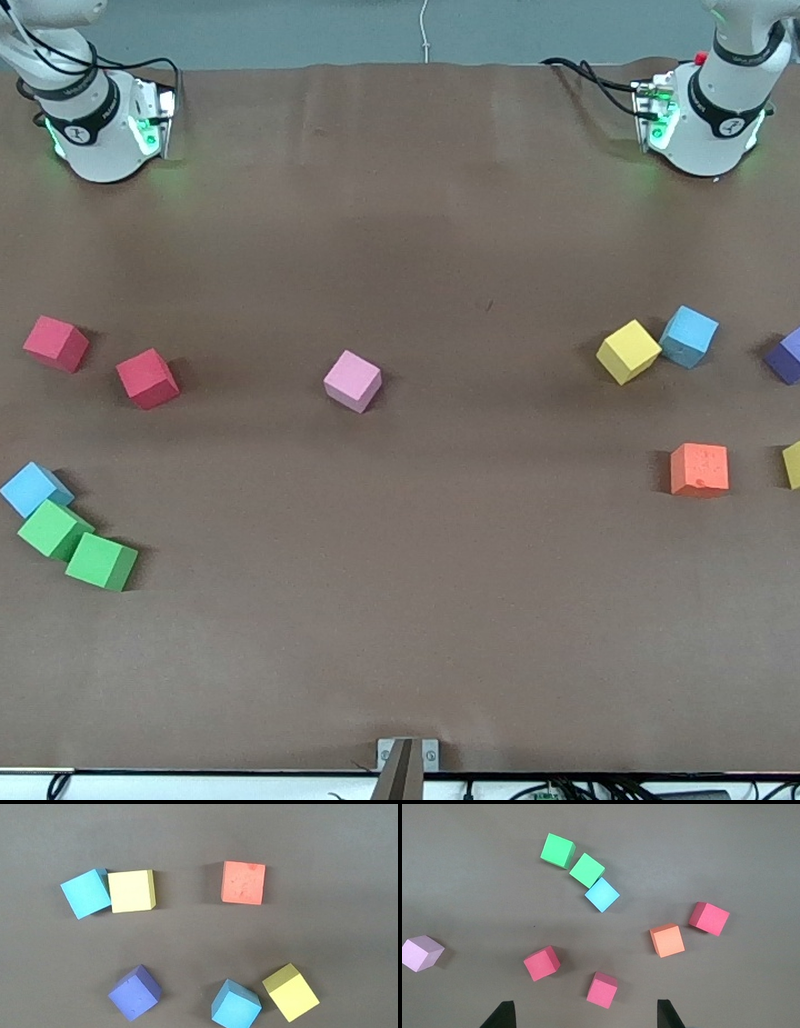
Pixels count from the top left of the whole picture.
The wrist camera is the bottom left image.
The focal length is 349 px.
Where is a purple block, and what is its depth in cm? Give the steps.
Location: (134, 992)
Endpoints: (118, 1007), (154, 979)
Size in the image = √((154 − 118)² + (1007 − 979)²) = 46 px
Real size ≈ 7.6 cm
Depth = focal length × real size ÷ size in the image = 349 × 7.6 ÷ 46 = 57.7 cm
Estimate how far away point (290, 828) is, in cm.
57.7
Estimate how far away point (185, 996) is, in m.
0.629
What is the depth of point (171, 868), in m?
0.589
